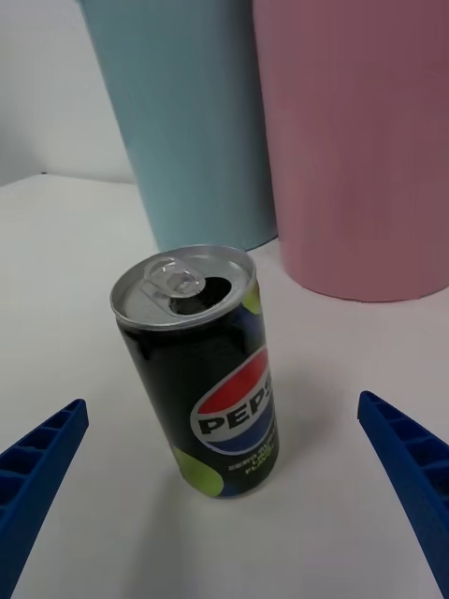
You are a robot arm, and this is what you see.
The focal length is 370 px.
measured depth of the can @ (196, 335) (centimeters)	11
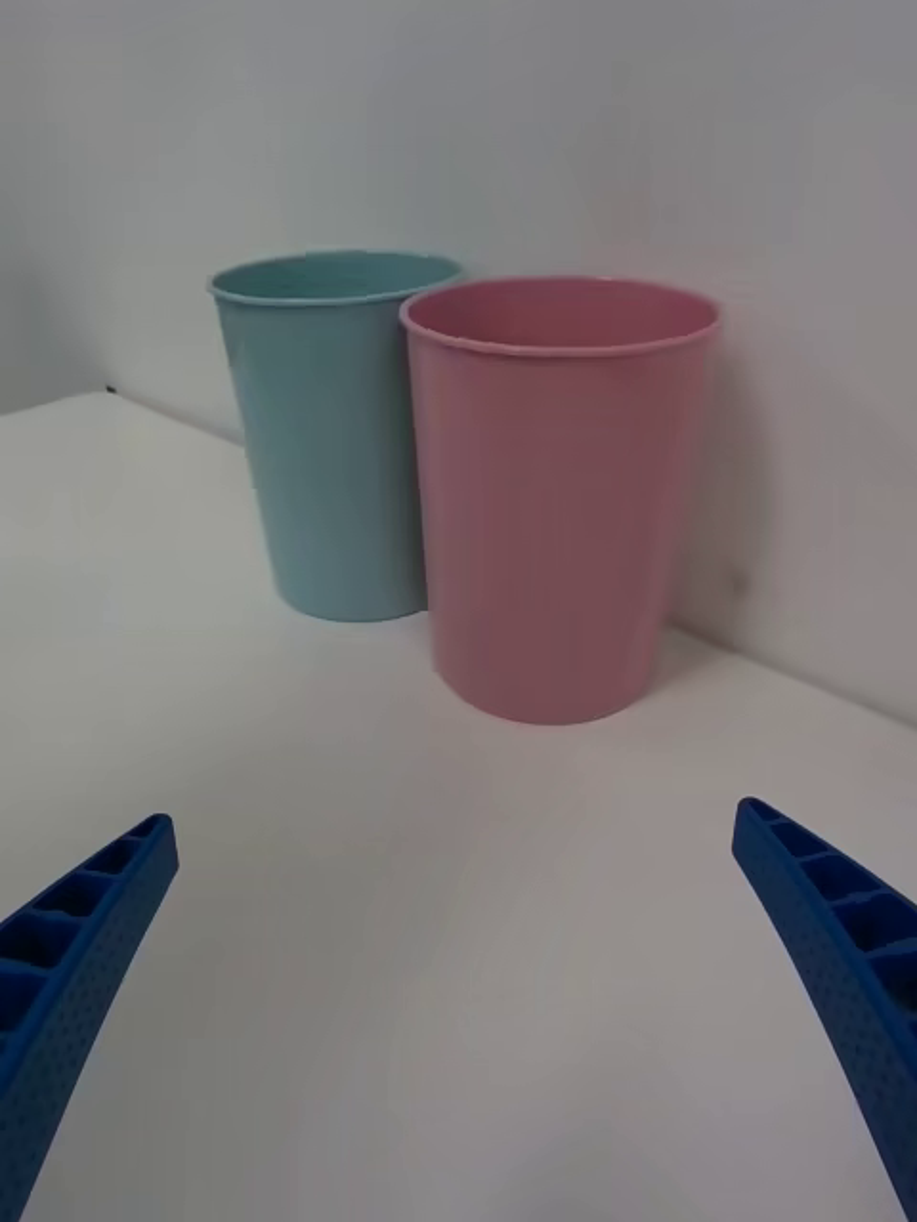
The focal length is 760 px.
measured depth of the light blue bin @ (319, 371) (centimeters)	43
